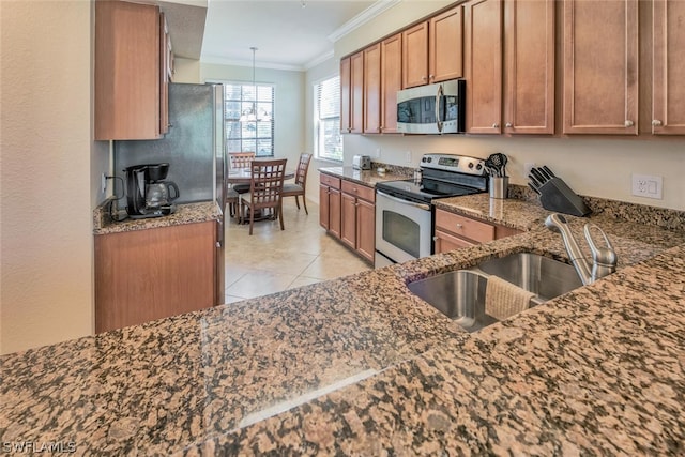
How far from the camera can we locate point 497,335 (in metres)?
0.68

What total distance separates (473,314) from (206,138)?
228cm

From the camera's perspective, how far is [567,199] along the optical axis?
217 cm

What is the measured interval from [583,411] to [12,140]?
6.90 ft

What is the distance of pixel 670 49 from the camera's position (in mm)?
1583

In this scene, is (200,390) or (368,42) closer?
(200,390)

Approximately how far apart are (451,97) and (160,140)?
7.22 ft

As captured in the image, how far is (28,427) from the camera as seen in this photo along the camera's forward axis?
535 mm

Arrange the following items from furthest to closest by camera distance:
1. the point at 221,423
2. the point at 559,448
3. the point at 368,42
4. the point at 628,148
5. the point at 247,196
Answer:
1. the point at 247,196
2. the point at 368,42
3. the point at 628,148
4. the point at 221,423
5. the point at 559,448

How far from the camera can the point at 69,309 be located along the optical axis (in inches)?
69.6

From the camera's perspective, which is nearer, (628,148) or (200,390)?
(200,390)

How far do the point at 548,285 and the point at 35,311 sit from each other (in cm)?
226

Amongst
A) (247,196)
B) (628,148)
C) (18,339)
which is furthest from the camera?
(247,196)

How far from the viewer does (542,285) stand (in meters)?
1.47

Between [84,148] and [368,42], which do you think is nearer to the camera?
[84,148]

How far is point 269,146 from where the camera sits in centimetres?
770

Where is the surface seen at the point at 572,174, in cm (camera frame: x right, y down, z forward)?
(147, -34, 232)

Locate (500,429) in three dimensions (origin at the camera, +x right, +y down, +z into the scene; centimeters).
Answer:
(20, 25, 45)

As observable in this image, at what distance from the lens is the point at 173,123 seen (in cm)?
264

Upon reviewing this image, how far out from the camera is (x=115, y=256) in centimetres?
201

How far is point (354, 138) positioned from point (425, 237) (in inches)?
108

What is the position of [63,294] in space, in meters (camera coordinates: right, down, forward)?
(-1.34, 0.32, 1.75)

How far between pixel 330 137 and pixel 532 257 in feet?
19.2
